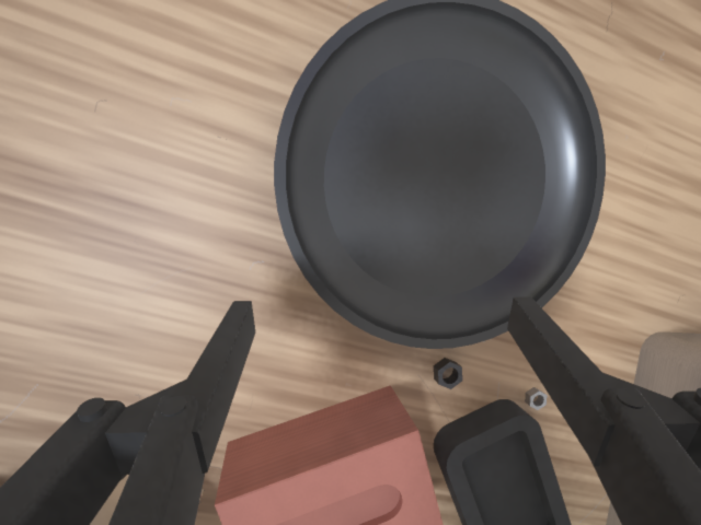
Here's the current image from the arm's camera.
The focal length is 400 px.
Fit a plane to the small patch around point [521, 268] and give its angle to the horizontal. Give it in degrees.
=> 24°.
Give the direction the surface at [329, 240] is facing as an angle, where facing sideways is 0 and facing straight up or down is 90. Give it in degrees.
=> 67°.
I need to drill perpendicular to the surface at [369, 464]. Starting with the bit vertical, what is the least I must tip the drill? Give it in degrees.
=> 0°.
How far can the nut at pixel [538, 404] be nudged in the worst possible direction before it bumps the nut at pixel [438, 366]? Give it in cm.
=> 4 cm.
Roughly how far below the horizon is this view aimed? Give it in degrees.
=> 77°.
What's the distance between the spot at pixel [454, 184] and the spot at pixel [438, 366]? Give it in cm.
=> 9 cm.
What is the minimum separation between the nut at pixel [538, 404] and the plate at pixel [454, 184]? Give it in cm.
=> 5 cm.
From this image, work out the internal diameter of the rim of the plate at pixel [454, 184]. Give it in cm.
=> 14 cm.
